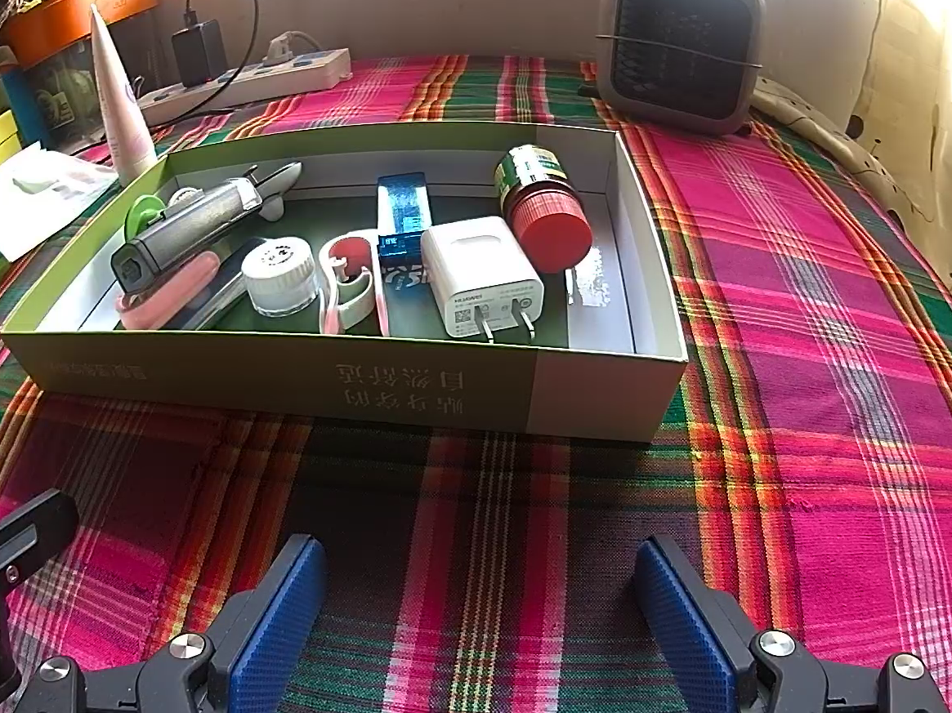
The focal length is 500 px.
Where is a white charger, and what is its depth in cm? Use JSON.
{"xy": [484, 274], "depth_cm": 15.4}
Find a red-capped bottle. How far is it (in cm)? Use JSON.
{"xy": [546, 213], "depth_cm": 16.3}
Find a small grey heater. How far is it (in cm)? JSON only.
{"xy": [685, 42], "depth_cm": 25.2}
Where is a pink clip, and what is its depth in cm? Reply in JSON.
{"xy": [349, 270], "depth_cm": 17.3}
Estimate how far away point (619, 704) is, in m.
0.098
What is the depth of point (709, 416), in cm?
14.7
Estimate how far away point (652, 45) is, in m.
0.263
